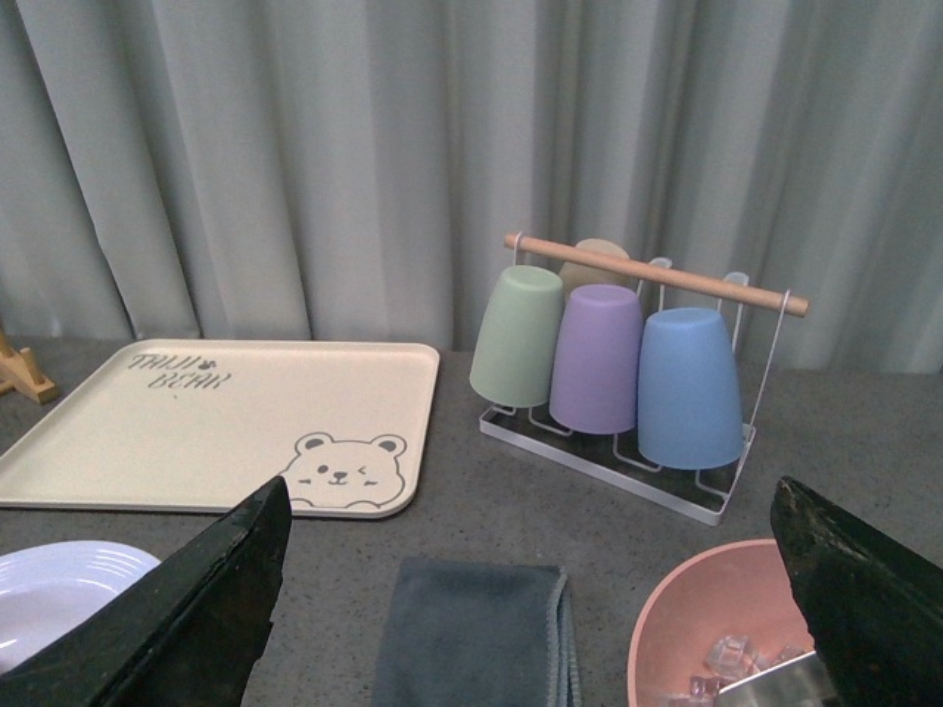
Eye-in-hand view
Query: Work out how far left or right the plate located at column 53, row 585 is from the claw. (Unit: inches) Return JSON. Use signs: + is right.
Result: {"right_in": -11}
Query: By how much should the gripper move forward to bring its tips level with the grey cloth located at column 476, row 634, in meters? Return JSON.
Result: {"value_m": 0.16}
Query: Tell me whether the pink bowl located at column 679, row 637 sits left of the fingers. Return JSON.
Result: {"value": false}
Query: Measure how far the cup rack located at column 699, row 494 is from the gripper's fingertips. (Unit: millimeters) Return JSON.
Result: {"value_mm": 436}
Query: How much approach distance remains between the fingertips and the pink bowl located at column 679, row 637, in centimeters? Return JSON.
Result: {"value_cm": 12}
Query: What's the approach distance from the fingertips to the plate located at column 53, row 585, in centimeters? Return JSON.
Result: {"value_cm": 18}
